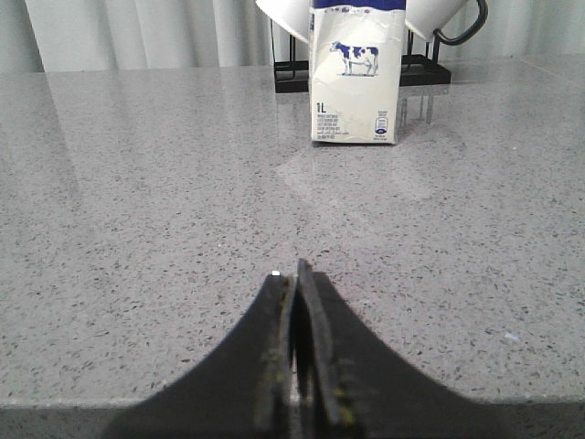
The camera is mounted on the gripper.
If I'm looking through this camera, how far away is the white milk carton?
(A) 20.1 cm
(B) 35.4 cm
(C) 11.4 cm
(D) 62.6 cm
B

